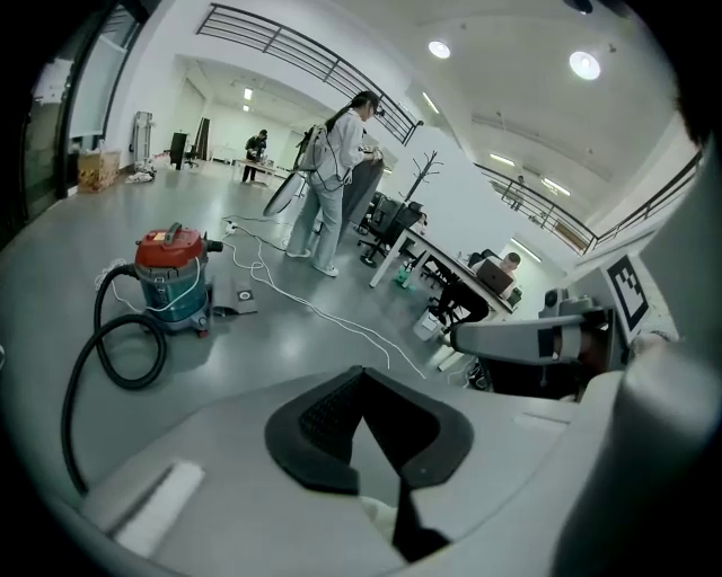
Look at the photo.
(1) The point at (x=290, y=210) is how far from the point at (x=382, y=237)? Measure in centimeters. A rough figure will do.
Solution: About 178 cm, straight-line.
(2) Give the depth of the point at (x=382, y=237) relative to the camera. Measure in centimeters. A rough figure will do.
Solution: 251 cm, roughly.
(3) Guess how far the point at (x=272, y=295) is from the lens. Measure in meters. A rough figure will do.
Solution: Its depth is about 1.08 m.
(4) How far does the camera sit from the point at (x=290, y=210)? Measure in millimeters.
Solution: 2847 mm or so.
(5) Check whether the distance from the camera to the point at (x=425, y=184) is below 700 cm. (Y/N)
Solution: Y
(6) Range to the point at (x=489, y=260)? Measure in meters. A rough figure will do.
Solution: It's roughly 1.26 m from the lens.
